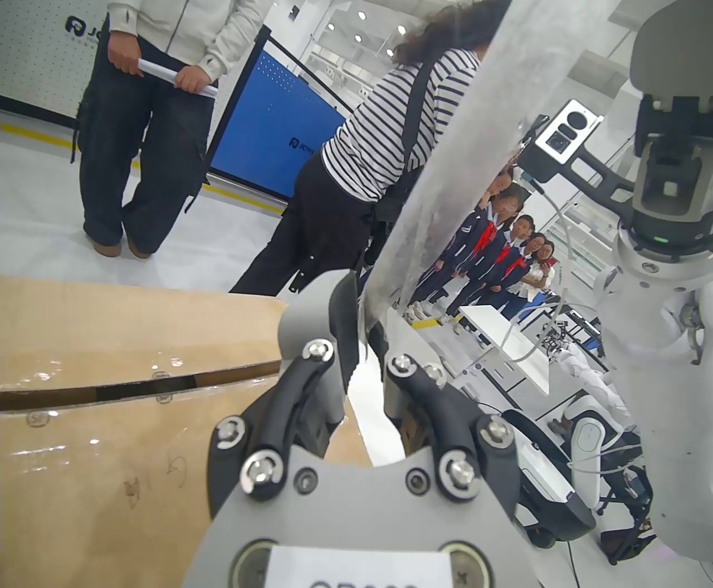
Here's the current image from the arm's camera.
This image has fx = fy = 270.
| point 301,103 camera distance | 6.9 ft |
| sensor-to-point 525,511 distance | 4.3 ft |
| distance camera to point 526,425 | 5.3 ft |
| point-to-point distance point 138,308–point 447,72 | 2.5 ft |
| point 281,155 to point 485,396 dist | 9.1 ft |
| point 485,396 distance from lens | 7.6 ft |
